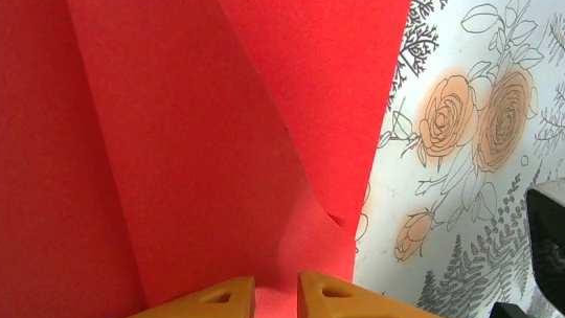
The up/down move of the end effector in its own frame that lines it up with the red paper sheet @ (38, 270) is 2.7 centimetres up.
The off-center distance of the red paper sheet @ (38, 270) from the gripper centerline is 3.6 centimetres to the left.
